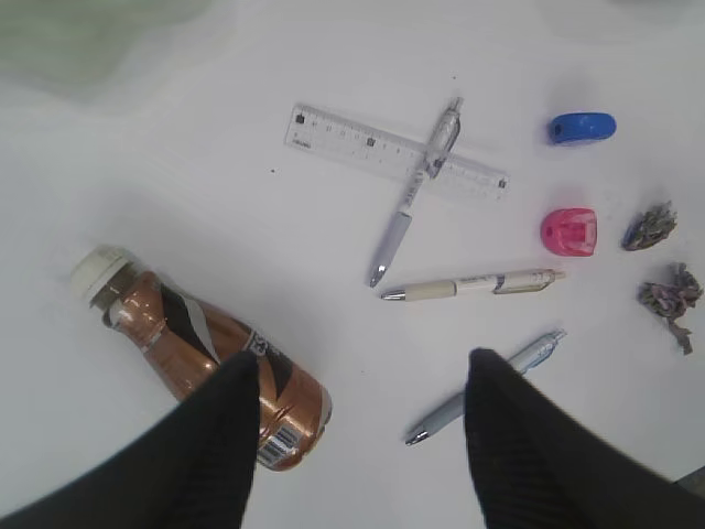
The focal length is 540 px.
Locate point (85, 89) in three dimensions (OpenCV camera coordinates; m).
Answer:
(-0.159, -0.093, 0.323)

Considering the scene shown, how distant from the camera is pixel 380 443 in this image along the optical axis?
382 mm

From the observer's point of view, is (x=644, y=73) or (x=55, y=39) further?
(x=644, y=73)

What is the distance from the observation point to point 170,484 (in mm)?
70

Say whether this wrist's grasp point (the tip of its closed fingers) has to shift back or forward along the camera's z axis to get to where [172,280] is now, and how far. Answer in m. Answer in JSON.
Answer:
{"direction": "forward", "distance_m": 0.220}

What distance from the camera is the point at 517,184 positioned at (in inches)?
16.13

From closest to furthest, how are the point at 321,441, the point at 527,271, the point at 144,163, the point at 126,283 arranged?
the point at 126,283, the point at 144,163, the point at 321,441, the point at 527,271

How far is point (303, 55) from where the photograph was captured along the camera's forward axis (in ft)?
1.18

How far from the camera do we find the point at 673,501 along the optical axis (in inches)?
2.58

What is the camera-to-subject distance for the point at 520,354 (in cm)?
41.0

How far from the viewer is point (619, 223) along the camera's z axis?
43.7 centimetres

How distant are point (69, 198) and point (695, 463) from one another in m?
0.53

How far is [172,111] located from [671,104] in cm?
39.1

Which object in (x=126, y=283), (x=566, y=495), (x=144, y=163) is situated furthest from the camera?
(x=144, y=163)

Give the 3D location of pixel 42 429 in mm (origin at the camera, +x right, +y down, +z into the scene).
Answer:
(-183, 108, 322)

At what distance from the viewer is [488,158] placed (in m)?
0.40

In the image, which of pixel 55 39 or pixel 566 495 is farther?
pixel 55 39

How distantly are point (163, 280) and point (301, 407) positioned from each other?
0.12 meters

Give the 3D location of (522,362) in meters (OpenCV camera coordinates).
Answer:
(0.126, 0.086, 0.406)

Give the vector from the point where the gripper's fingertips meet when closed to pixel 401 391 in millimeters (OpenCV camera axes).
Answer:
(32, 72, 265)

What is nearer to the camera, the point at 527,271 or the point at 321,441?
the point at 321,441

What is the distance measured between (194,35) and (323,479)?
0.30 m

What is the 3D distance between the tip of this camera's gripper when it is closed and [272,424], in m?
0.20

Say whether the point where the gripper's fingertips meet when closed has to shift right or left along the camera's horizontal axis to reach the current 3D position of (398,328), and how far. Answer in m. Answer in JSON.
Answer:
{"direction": "right", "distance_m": 0.030}

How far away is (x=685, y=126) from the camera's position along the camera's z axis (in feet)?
1.49

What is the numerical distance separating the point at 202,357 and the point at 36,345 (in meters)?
0.11
